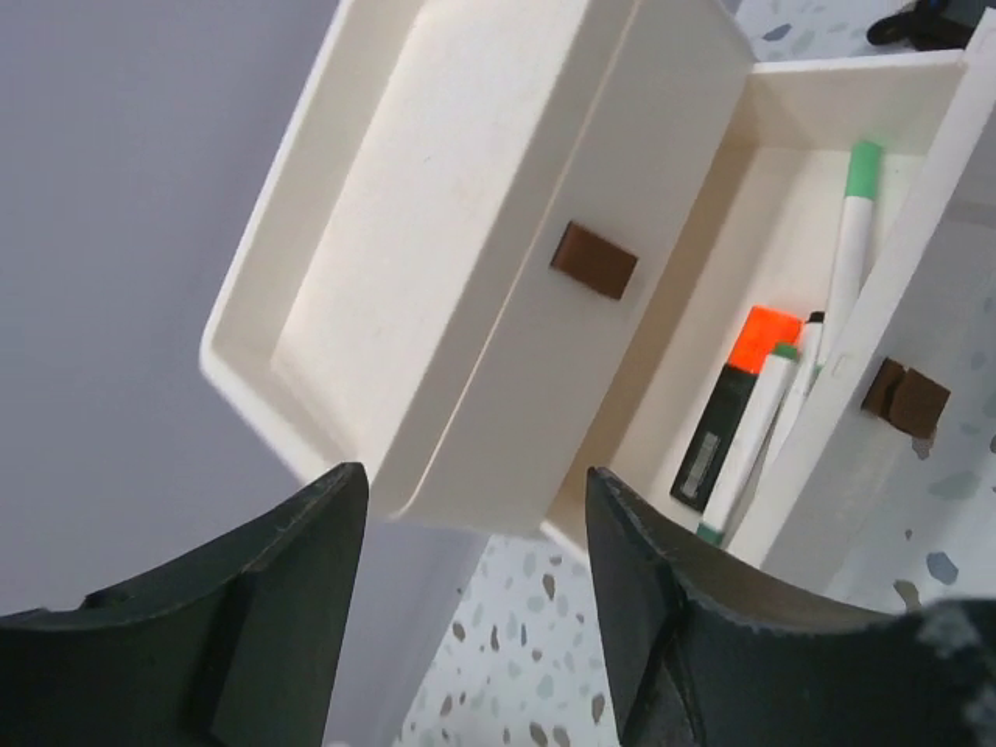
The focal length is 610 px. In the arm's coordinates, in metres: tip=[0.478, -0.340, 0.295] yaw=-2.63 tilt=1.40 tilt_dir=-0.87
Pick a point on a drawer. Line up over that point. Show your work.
Drawer: pixel (396, 327)
Going straight down, the gripper lands at: (880, 586)
Error right in the picture ≈ -0.091 m
Error up in the picture ≈ 0.097 m
Picture right, in the arm's axes = (cos(yaw), sin(yaw)) = (cos(-2.63), sin(-2.63)) = (-0.872, -0.490)
Picture up, in the arm's axes = (-sin(yaw), cos(yaw)) = (0.490, -0.872)
Move = error right · picture right + error up · picture up = -0.091 · (-0.872, -0.490) + 0.097 · (0.490, -0.872) = (0.127, -0.040) m
Target = tip + move = (0.478, -0.340) + (0.127, -0.040) = (0.605, -0.380) m
Length of the move = √(0.127² + (-0.040)²) = 0.133 m
Already lined up (within 0.02 m)? 0.133 ≥ 0.02, so no
